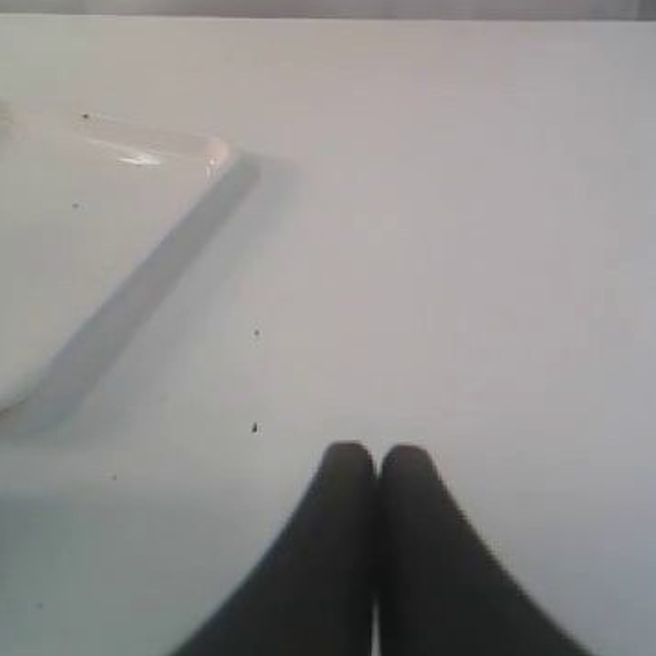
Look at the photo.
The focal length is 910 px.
the white tray at pixel x=41, y=202 left-right relation to gripper: Left
forward gap from the gripper tips along the gripper's axis to the white tray at pixel x=41, y=202: 15 inches
